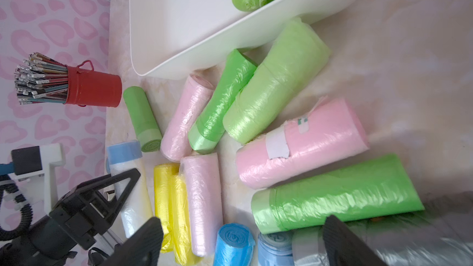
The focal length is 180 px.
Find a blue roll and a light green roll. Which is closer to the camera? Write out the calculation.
Blue roll: pixel (235, 243), depth ≈ 23.9 cm
Light green roll: pixel (207, 130), depth ≈ 26.4 cm
Comparison: 23.9 < 26.4
Closer: blue roll
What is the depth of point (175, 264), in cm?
36.6
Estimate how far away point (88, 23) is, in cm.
62.2
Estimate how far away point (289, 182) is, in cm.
21.4
